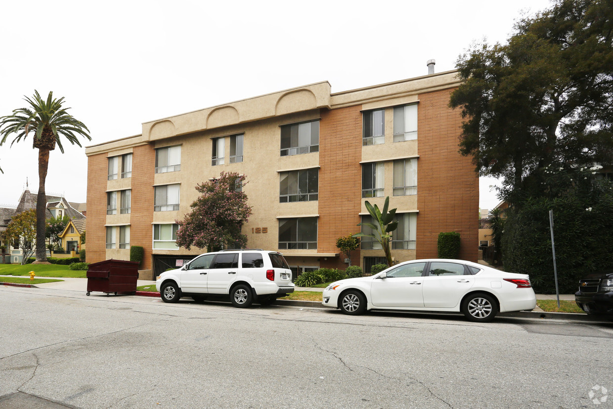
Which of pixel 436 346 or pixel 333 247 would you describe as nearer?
pixel 436 346

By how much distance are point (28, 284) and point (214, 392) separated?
22461mm

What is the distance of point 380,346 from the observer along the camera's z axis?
664 cm

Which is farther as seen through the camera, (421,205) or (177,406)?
(421,205)

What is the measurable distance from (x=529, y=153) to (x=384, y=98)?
306 inches

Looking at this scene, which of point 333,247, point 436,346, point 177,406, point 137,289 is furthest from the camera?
point 333,247

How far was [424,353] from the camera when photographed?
6.18 meters

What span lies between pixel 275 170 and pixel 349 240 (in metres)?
6.48

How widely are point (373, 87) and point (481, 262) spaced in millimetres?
15297

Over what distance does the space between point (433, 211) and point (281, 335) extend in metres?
13.5

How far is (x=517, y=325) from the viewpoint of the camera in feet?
29.6

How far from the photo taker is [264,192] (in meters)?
23.8

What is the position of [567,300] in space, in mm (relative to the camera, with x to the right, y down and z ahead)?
(7853, 2883, 12219)

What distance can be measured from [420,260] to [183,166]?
2103cm

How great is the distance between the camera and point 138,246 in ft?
94.4

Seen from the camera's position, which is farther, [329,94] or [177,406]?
[329,94]

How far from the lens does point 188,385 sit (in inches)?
186

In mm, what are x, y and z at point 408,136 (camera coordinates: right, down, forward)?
(5128, -3402, 20422)

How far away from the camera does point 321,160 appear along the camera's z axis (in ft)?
72.9

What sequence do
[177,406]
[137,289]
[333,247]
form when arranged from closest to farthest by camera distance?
1. [177,406]
2. [137,289]
3. [333,247]

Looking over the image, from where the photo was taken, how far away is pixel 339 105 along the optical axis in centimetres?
2197

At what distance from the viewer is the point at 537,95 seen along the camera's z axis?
14.3 meters

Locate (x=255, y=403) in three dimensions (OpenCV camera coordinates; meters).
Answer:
(-0.52, 2.04, 4.17)
